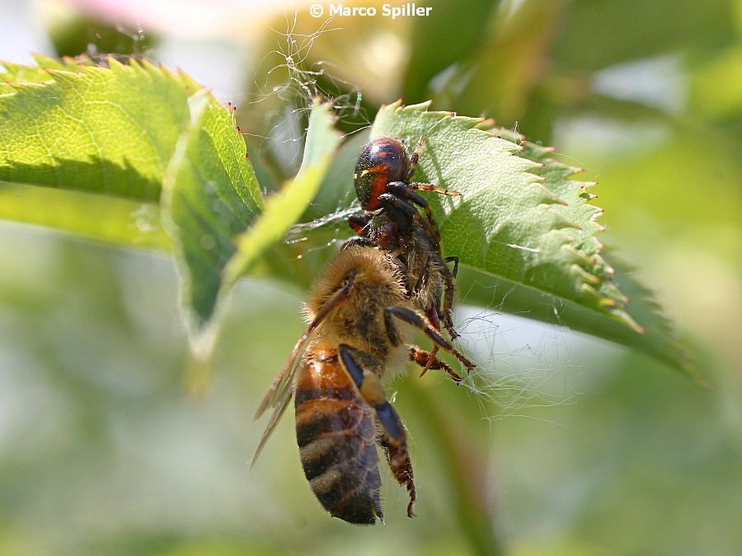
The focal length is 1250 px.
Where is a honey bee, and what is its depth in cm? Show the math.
Location: (352, 383)
Edges: (340, 516), (367, 247)
Size in pixels = sqrt((367 - 340)^2 + (516 - 247)^2) = 270 px
True size: about 1.2 cm
Distance = focal length * true size / size in pixels = 1250 * 1.2 / 270 = 5.6 cm
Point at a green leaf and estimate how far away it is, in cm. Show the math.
Location: (524, 226)
Edges: (396, 103), (687, 370)
Size in pixels = sqrt((687 - 396)^2 + (370 - 103)^2) = 395 px
True size: about 1.5 cm
Distance = focal length * true size / size in pixels = 1250 * 1.5 / 395 = 4.7 cm
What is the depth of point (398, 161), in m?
0.051
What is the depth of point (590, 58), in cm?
6.6
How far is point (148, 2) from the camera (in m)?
0.064
